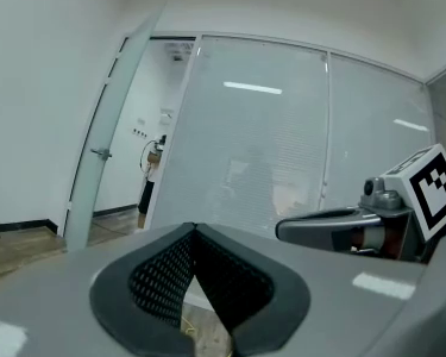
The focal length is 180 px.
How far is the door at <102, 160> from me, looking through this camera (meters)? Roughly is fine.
0.9 metres
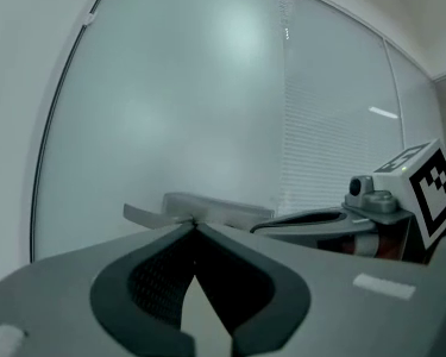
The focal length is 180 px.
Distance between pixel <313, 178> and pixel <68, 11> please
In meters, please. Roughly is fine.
1.5 metres
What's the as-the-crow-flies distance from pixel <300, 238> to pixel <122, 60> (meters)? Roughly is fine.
0.9 metres
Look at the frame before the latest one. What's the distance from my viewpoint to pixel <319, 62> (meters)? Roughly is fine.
1.3 metres
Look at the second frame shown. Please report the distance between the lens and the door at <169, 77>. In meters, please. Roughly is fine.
0.7 metres
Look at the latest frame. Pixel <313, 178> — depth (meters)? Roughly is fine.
0.8 metres
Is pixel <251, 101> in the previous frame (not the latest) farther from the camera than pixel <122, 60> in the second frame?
Yes
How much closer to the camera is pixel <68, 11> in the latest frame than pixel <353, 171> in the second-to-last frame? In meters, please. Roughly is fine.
0.9 metres
